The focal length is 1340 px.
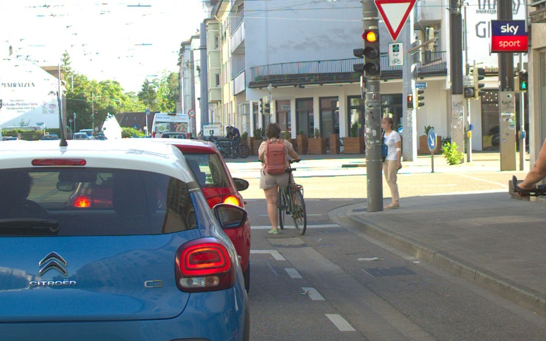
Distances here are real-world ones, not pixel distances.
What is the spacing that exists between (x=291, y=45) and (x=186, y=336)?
68.6 metres

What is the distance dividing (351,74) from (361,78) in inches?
24.2

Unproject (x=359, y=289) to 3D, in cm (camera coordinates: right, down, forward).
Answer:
(87, 118, 1346)

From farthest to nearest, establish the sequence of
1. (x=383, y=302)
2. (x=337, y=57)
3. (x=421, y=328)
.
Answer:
(x=337, y=57), (x=383, y=302), (x=421, y=328)

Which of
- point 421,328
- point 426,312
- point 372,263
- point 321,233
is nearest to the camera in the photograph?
point 421,328

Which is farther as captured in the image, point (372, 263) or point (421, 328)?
point (372, 263)

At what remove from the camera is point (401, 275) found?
46.7ft

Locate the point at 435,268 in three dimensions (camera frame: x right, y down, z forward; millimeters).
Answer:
(1804, 1082, 14976)

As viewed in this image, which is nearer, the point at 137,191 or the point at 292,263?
the point at 137,191

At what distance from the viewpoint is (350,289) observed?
532 inches

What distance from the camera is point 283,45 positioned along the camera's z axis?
7379 cm

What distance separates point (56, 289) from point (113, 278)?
24 centimetres

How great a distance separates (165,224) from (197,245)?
170mm

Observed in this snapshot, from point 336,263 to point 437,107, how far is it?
171 feet

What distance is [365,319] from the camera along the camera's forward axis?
11260 mm

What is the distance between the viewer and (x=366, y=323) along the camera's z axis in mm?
10899

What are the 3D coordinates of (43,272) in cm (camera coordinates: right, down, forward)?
(-96, 42, 559)

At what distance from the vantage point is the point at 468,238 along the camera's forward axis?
667 inches

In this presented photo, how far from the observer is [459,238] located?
669 inches

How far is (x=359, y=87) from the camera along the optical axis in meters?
70.4

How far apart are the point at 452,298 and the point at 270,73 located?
204 feet

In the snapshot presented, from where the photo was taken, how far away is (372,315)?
38.1ft

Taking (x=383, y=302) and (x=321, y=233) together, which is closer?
(x=383, y=302)
